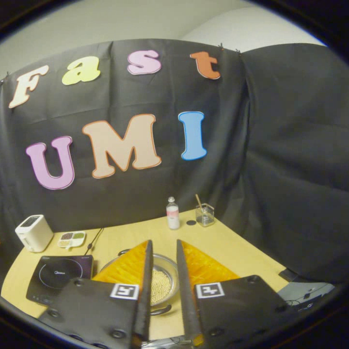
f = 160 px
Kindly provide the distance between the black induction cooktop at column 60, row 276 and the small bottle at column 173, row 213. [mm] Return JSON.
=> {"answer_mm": 606}
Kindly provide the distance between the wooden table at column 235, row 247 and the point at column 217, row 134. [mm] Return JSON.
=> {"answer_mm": 714}
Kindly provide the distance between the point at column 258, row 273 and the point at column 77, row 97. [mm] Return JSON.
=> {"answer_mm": 1174}
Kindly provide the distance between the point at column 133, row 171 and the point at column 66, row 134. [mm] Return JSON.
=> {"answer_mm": 425}
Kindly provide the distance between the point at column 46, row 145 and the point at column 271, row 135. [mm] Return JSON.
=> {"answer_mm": 1255}
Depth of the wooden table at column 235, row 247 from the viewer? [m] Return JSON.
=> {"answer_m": 0.550}
